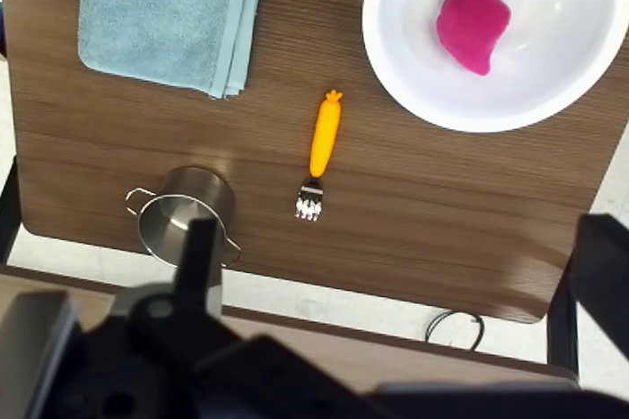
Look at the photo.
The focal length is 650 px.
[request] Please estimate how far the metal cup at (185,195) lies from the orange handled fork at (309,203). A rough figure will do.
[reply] 13 cm.
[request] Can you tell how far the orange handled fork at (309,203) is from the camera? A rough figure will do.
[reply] 70 cm.
